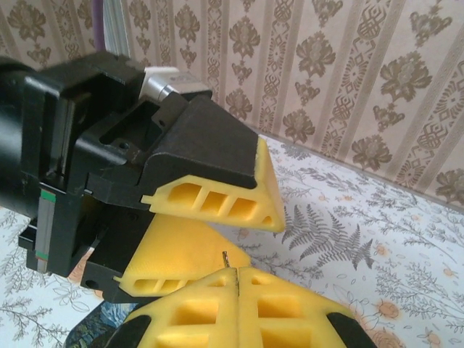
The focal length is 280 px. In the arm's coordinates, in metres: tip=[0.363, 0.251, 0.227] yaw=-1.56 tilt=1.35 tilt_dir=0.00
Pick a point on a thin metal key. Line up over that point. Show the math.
Thin metal key: at (225, 257)
Where the gripper would land: below the image
Offset right in the image ≈ -0.004 m
Offset up in the image ≈ 0.033 m
Image right, in the arm's axes = (cos(yaw), sin(yaw)) = (cos(-1.56), sin(-1.56)) = (0.011, -1.000)
Image up, in the arm's axes = (-sin(yaw), cos(yaw)) = (1.000, 0.011)
Move = offset right · image right + offset up · image up = -0.004 · (0.011, -1.000) + 0.033 · (1.000, 0.011) = (0.033, 0.004) m
Goal = tip + move = (0.363, 0.251) + (0.033, 0.004) = (0.396, 0.255) m
Length of the move = √(0.033² + 0.004²) = 0.033 m
Lined up before the move (within 0.02 m)? 0.033 ≥ 0.02, so no
